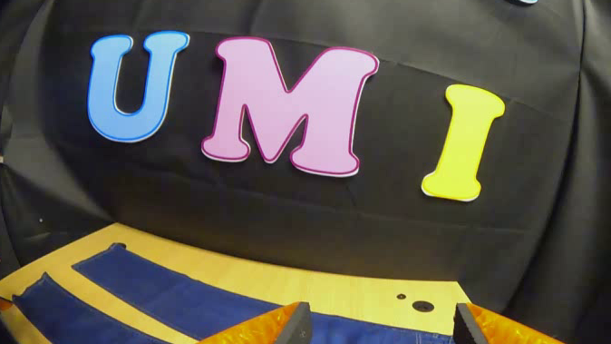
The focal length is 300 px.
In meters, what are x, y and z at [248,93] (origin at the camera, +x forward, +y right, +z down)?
(0.599, -0.128, -0.186)

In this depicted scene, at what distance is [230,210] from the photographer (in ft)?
2.243

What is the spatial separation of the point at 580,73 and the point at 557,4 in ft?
0.863

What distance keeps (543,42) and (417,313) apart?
867 millimetres

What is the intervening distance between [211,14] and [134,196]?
0.554m

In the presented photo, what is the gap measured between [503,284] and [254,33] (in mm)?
1041

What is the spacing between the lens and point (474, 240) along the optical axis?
0.644 meters

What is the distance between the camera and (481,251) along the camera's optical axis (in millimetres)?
650

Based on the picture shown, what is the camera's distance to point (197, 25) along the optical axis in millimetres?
587

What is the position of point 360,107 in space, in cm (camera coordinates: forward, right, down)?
(58.5, 11.0, -15.3)

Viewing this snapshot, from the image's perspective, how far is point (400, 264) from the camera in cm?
67.7

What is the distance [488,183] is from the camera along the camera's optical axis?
0.604 metres

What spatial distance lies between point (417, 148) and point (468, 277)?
46.0 cm

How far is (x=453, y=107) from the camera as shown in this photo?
0.562 metres

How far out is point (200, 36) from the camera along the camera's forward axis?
0.592m

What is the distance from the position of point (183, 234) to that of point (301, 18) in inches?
25.88

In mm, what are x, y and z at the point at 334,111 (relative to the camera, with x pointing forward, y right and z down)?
(589, 57, -142)

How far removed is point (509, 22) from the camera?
1.669 feet
